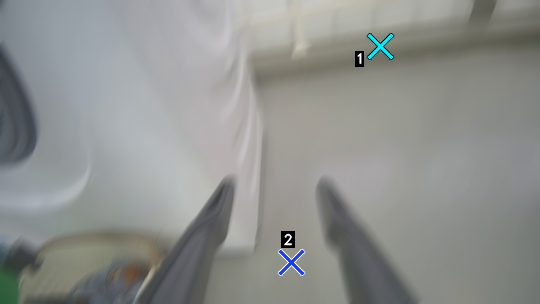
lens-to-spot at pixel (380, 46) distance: 87 cm
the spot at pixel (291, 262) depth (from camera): 41 cm
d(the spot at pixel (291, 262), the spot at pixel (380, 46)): 95 cm
